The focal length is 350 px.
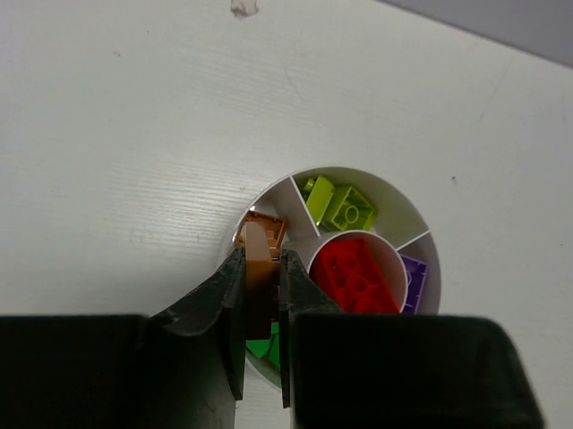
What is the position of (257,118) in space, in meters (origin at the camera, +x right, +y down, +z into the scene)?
(-0.020, -0.090, 0.316)

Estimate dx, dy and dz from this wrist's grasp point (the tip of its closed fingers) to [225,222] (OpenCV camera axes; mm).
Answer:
(-41, -12, 151)

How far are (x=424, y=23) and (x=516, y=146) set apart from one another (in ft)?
0.55

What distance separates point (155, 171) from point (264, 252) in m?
0.19

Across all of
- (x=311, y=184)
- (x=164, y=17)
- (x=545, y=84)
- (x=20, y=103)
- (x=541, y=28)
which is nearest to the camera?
(x=311, y=184)

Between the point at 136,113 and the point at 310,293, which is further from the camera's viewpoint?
the point at 136,113

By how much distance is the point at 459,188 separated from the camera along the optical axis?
0.36 m

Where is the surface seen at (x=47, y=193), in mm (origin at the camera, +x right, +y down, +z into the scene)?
(-180, -19, 271)

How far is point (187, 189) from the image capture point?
296 millimetres

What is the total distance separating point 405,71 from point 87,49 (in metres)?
0.30

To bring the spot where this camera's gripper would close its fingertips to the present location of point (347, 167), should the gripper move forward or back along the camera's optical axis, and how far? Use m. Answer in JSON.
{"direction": "forward", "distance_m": 0.077}

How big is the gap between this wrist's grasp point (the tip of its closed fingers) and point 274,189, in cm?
8.6

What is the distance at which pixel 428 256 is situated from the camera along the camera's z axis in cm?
24.2

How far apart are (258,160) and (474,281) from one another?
0.25m

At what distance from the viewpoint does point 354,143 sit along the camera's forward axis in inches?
13.24

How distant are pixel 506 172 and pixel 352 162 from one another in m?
0.18

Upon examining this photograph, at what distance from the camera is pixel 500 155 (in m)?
0.38

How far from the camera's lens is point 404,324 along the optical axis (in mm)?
33

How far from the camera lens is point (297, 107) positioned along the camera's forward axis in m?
0.33

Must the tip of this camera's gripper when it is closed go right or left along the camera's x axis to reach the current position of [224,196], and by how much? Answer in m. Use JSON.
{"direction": "left", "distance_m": 0.042}

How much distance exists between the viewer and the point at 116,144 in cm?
28.6

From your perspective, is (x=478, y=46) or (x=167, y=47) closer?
(x=167, y=47)

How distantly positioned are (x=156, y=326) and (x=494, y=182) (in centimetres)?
41.4

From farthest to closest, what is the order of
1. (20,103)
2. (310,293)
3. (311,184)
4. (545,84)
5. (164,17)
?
(545,84) > (164,17) > (20,103) > (311,184) > (310,293)

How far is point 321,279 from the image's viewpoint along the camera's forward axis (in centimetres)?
19.9

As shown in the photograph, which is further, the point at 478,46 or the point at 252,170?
the point at 478,46

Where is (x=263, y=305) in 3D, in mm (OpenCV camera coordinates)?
(-6, 31, 124)
